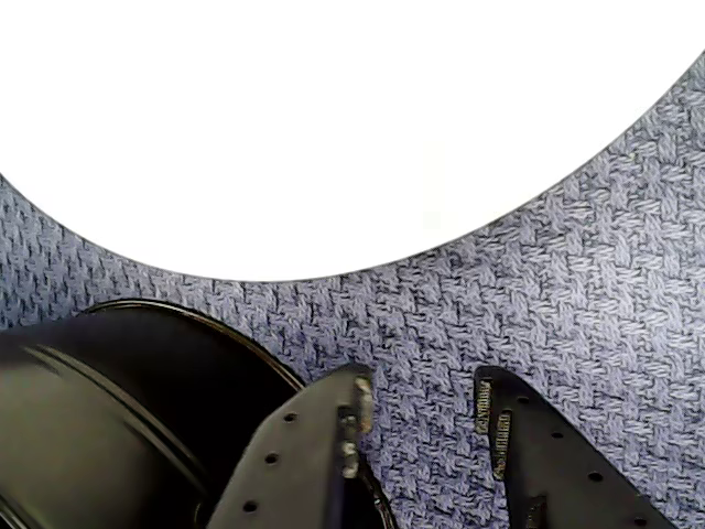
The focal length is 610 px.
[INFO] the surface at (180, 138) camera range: 13.5 cm.
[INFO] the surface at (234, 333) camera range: 14.7 cm.
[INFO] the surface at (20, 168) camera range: 13.2 cm.
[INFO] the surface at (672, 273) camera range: 11.3 cm.
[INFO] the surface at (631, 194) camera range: 11.2 cm.
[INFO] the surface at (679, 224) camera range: 11.0 cm.
